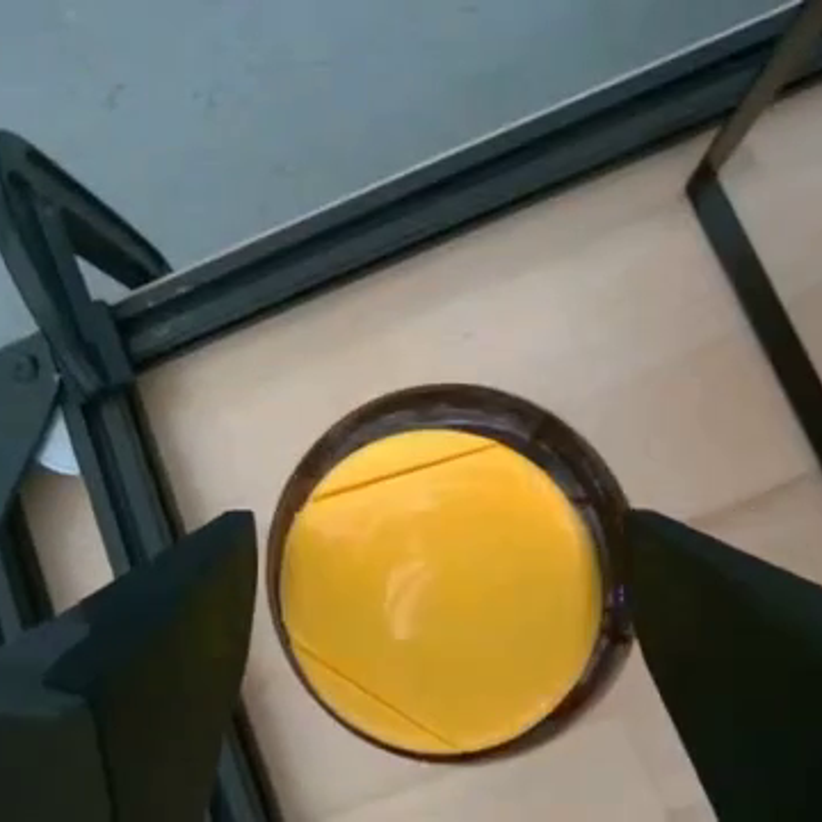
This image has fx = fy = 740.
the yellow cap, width Roughly 0.043 metres.
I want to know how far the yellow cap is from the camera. Roughly 0.099 metres from the viewpoint.
